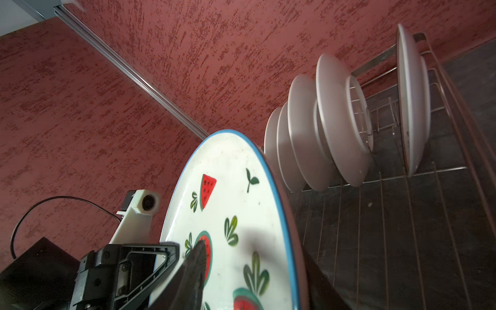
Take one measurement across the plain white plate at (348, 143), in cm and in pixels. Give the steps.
Real span ≈ 17.9 cm
Edges: (330, 56), (361, 183)
Apparent span = √((361 − 330)² + (183 − 56)²) = 131 px
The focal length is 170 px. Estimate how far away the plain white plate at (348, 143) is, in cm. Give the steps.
Depth = focal length × real span ÷ apparent span = 170 × 17.9 ÷ 131 = 23.2 cm
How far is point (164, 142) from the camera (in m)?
0.813
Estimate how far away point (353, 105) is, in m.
0.233
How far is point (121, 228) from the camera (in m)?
0.231
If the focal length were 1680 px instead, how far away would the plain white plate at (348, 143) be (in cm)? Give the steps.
Depth = focal length × real span ÷ apparent span = 1680 × 17.9 ÷ 131 = 229.6 cm
